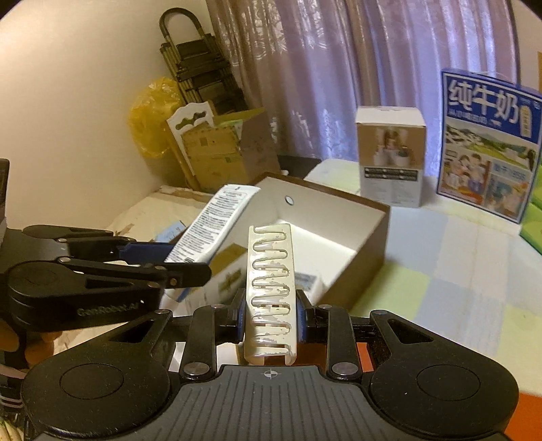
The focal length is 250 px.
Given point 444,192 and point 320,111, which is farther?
point 320,111

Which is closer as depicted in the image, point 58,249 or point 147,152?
point 58,249

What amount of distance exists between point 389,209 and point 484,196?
0.302 m

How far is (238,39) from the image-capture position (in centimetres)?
139.3

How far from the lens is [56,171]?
1025 mm

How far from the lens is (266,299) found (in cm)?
12.4

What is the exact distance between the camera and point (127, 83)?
1173mm

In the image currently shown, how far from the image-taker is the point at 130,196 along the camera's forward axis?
1456mm

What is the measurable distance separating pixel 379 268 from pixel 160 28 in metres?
1.881

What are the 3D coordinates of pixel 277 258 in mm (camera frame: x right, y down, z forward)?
(4, 13, 137)

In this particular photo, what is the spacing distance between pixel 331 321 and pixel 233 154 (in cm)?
111.5

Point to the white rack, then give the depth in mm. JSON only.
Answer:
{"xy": [271, 288], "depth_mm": 128}

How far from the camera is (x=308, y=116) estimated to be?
1.549m

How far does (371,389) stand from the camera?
48 millimetres

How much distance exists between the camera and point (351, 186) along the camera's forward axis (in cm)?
57.9

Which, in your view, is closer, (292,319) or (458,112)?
(292,319)

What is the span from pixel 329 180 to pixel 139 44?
154.9cm

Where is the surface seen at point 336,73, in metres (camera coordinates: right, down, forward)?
(0.386, -0.934, 1.230)
